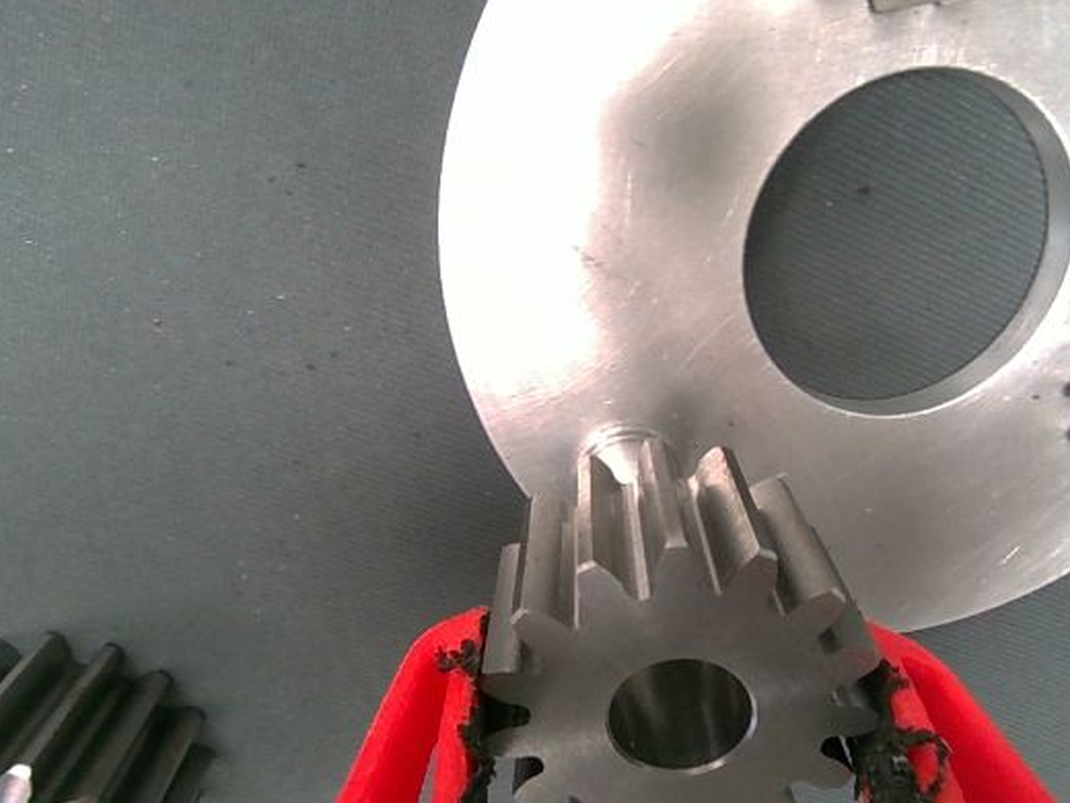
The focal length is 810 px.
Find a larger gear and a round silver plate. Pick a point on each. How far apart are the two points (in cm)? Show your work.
Larger gear: pixel (682, 643), depth ≈ 7.8 cm
Round silver plate: pixel (640, 83), depth ≈ 10.7 cm
Difference across the image ≈ 6.8 cm
Depth difference = 10.7 − 7.8 = 2.9 cm
Distance = √(difference across the image² + depth difference²) = √(6.8² + 2.9²) = 7.4 cm
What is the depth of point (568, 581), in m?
0.083
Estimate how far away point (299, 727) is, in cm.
15.4
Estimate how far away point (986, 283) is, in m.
0.130
